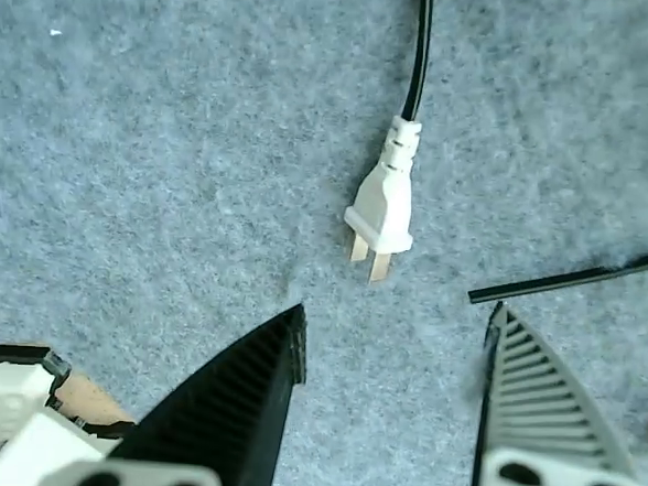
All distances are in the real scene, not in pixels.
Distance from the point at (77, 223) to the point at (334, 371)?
11.6 centimeters
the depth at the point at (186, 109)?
16.3 centimeters
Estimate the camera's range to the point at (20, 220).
19.1 centimeters
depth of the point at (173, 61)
15.6 centimeters
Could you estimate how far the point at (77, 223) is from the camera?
18.9 centimeters
